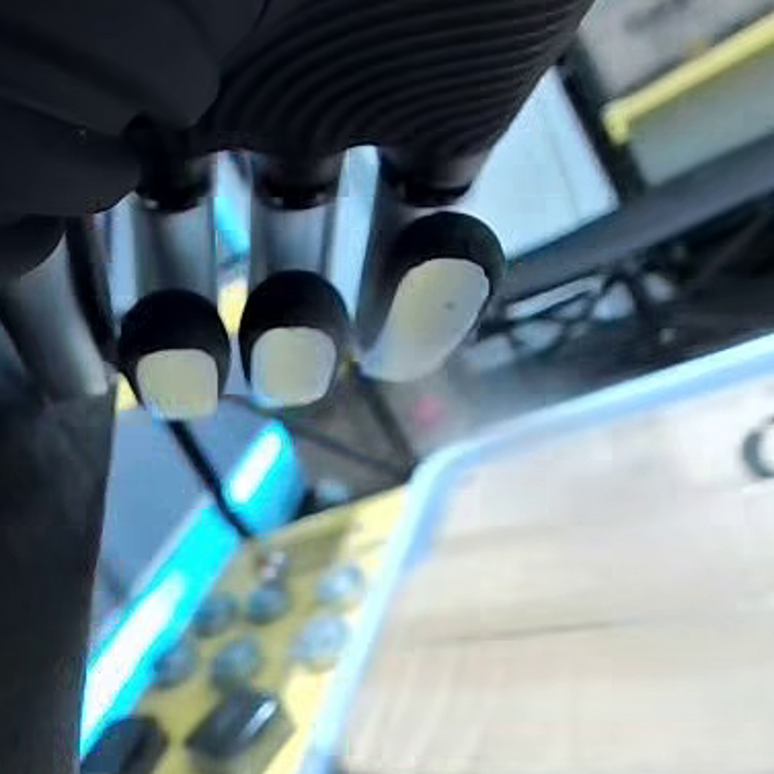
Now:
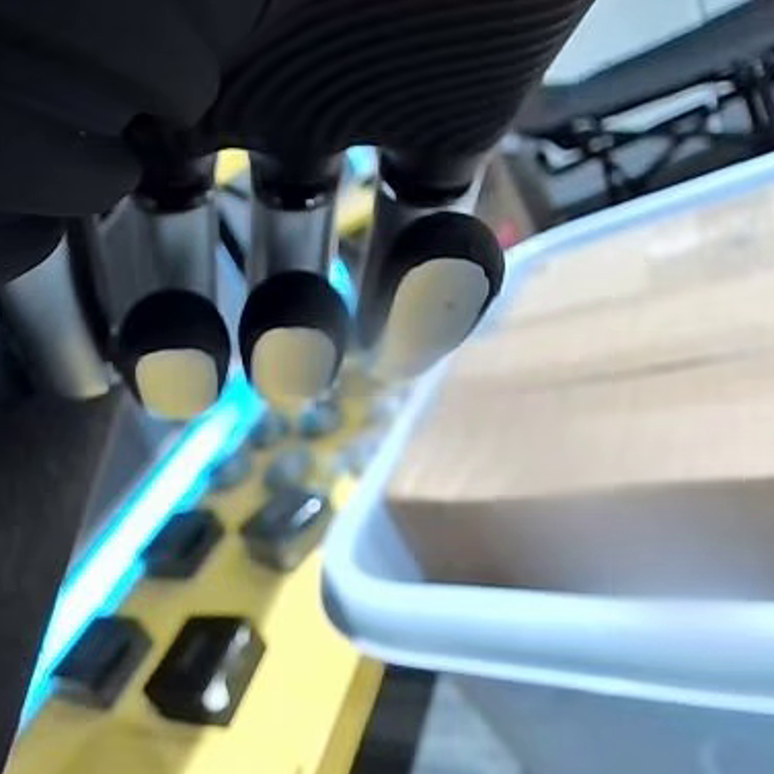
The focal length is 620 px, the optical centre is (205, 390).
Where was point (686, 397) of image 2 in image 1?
[625, 661]
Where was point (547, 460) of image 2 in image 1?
[499, 733]
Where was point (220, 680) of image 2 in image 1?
out of view
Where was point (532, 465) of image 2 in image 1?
[485, 737]
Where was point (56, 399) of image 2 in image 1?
on the gripper
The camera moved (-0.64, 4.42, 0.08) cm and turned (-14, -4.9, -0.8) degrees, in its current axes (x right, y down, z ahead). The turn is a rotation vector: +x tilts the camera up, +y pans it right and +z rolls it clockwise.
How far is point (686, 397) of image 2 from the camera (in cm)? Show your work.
Match in image 1: (625, 661)
Lens distortion: small
Without the rotation = (625, 661) rotated by (14, 4.9, 0.8) degrees = (668, 512)
Disparity in y = 512 - 397 = 115 px
Pixels from centre = 512 - 390 = 122 px
Depth = (focal length × move down - pixels from centre × move ahead) / disparity = (620 × 4.42 - 122 × 0.08) / 115 = (2740.4 - 9.76) / 115 = 2730.64 / 115 = 23.7 cm
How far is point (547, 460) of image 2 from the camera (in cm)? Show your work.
Match in image 1: (499, 733)
Lens distortion: small
Without the rotation = (499, 733) rotated by (14, 4.9, 0.8) degrees = (530, 569)
Disparity in y = 569 - 460 = 109 px
Pixels from centre = 569 - 390 = 179 px
Depth = (focal length × move down - pixels from centre × move ahead) / disparity = (620 × 4.42 - 179 × 0.08) / 109 = (2740.4 - 14.32) / 109 = 2726.08 / 109 = 25.0 cm
